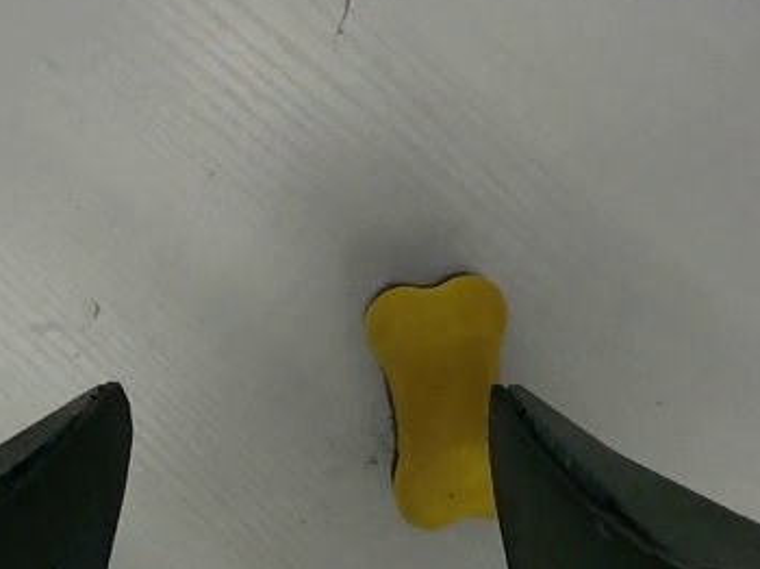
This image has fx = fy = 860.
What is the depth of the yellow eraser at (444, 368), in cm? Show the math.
True size ≈ 6.8 cm
Endpoints: (430, 286), (472, 519)
Size in pixels = √((472 - 430)² + (519 - 286)²) = 237 px
Depth = focal length · true size / size in pixels = 860 · 6.8 / 237 = 24.7 cm
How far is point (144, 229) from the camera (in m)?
0.253
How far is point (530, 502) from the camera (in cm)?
11.5
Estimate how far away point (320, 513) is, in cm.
26.5
